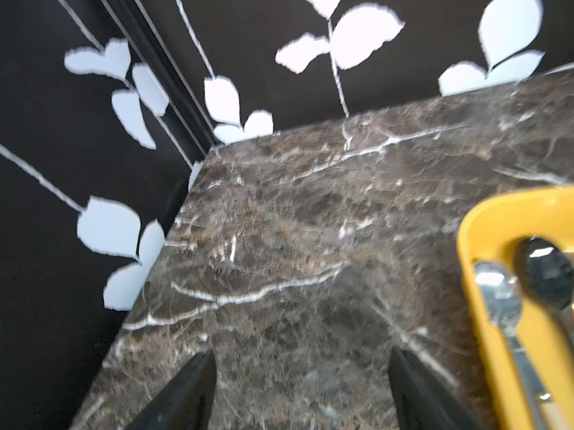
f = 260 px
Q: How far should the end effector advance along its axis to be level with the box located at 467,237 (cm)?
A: about 11.3 cm
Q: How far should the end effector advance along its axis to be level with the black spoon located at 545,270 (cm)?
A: about 10.1 cm
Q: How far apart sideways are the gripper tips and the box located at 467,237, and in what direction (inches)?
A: right: 5.3 in
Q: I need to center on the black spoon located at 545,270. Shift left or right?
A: right
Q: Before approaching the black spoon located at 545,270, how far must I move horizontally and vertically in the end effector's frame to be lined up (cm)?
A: right: 19.4 cm, down: 4.1 cm
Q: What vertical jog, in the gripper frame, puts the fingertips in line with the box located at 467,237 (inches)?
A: down: 0.8 in
